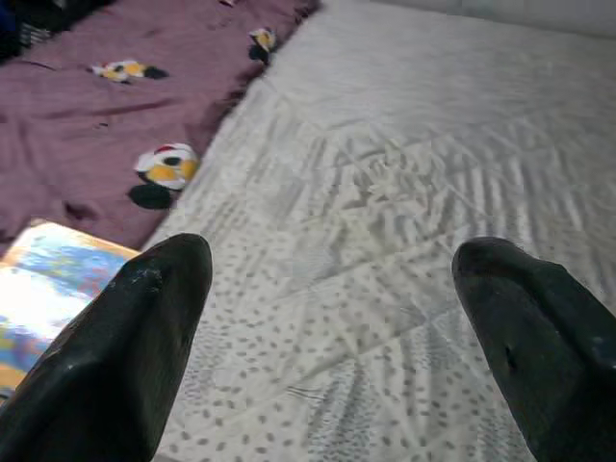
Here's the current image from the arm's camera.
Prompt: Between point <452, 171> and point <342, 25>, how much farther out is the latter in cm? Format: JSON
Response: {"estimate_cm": 40.3}

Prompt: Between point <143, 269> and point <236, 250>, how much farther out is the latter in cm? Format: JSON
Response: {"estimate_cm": 40.9}

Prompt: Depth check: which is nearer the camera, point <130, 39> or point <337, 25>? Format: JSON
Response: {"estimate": "point <130, 39>"}

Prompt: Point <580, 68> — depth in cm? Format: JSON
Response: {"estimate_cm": 93.7}

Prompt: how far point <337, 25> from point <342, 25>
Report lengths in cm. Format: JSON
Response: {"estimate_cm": 1.3}

